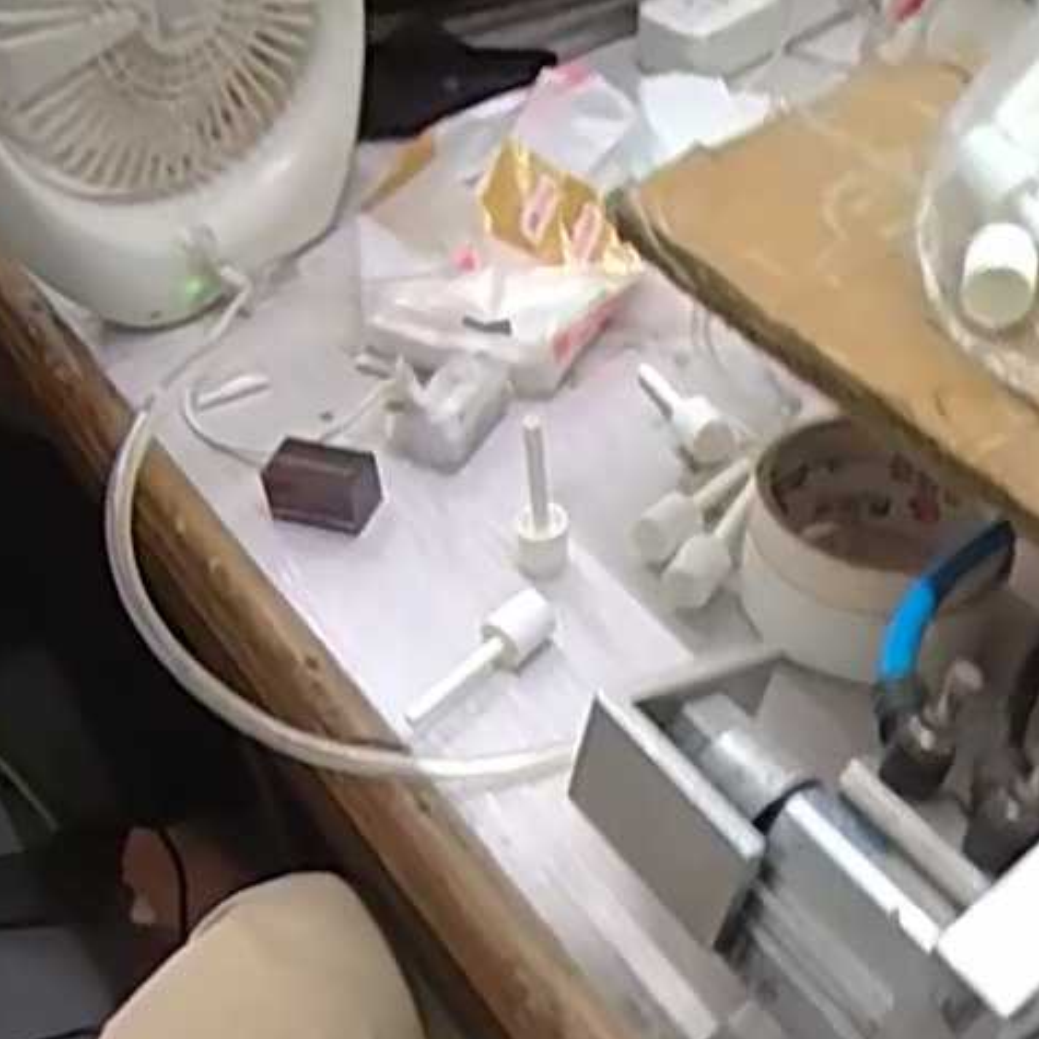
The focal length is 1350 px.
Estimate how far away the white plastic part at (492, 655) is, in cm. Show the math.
Edges: (408, 725), (549, 604)
Physical size ≈ 6.3 cm
Apparent size = √((549 − 408)² + (725 − 604)²) = 186 px
Distance = focal length × physical size ÷ apparent size = 1350 × 6.3 ÷ 186 = 45.7 cm
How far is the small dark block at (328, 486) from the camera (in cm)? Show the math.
Edges: (260, 473), (383, 500)
Physical size ≈ 4.8 cm
Apparent size = √((383 − 260)² + (500 − 473)²) = 126 px
Distance = focal length × physical size ÷ apparent size = 1350 × 4.8 ÷ 126 = 51.4 cm
